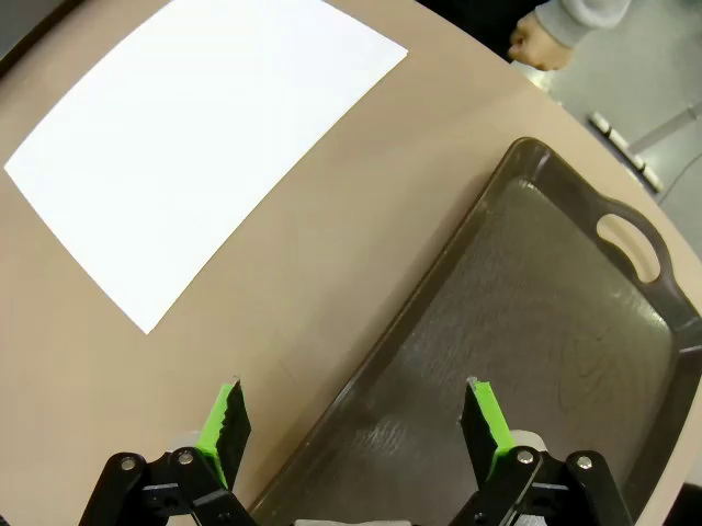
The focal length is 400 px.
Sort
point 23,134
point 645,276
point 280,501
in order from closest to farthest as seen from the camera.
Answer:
1. point 280,501
2. point 23,134
3. point 645,276

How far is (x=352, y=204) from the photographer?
0.267 m

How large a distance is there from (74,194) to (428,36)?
32.2 centimetres

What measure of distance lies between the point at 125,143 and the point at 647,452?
0.507 m

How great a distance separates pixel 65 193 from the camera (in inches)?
9.41

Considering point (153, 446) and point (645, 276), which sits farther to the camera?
point (645, 276)

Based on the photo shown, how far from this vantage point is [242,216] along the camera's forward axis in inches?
10.04

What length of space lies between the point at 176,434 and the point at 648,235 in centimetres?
39.3

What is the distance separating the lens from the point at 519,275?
269mm

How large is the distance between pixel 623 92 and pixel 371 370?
2.186 metres

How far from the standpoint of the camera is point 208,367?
23.5cm

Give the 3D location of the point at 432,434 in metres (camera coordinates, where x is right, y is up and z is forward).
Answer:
(0.053, -0.104, 0.242)

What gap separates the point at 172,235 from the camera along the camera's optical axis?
0.246 metres

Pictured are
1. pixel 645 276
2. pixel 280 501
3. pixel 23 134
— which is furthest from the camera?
pixel 645 276

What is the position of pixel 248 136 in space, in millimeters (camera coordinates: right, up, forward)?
(-74, 100, 265)

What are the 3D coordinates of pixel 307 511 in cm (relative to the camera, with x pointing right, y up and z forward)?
(-2.8, -15.1, 22.3)

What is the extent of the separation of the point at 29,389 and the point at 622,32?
291.0 centimetres

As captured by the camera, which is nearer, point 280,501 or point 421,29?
point 280,501

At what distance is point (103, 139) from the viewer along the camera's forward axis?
25.0cm

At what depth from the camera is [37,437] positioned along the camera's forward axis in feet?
0.674

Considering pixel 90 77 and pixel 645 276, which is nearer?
pixel 90 77

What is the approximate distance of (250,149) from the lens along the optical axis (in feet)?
0.866

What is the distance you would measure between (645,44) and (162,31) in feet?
9.044
